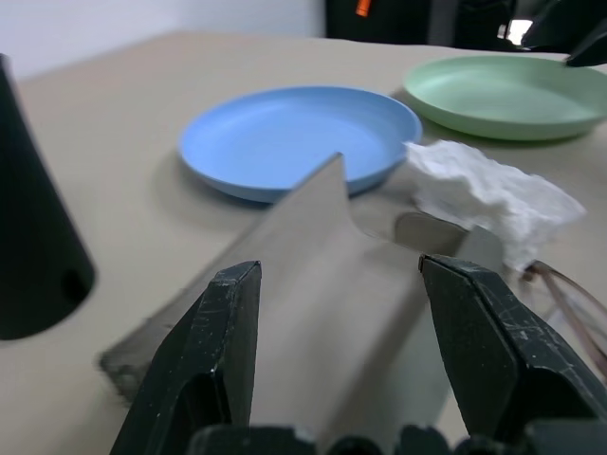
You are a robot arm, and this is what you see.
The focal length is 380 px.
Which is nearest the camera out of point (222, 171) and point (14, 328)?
point (14, 328)

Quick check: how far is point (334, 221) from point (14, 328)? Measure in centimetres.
roughly 17.1 centimetres

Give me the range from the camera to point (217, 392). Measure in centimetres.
roughly 6.1 centimetres

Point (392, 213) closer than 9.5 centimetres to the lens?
no

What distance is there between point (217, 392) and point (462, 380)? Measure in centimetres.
roughly 5.2 centimetres

